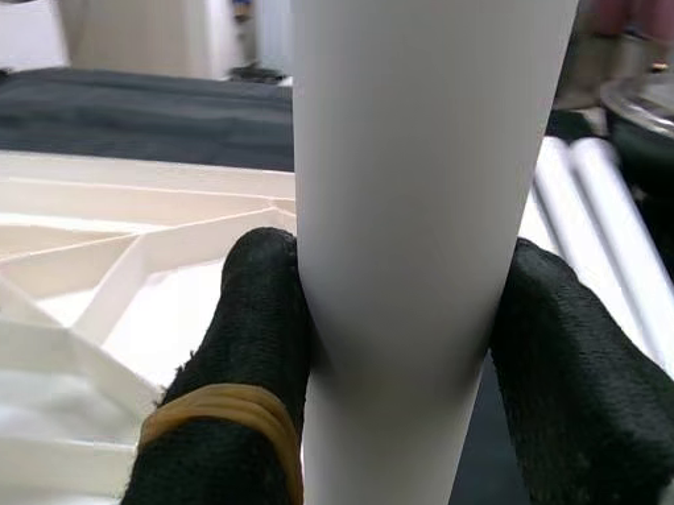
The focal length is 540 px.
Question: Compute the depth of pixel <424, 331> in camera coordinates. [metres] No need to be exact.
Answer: Roughly 0.07 metres.

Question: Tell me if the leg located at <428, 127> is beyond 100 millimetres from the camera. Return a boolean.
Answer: False

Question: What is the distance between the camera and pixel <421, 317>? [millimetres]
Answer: The depth is 73 millimetres.

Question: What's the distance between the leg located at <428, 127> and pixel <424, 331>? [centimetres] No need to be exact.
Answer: Just about 3 centimetres.

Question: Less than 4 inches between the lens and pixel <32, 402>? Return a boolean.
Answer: False

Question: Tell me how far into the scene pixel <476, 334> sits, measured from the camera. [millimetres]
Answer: The camera is 80 millimetres from pixel <476, 334>.

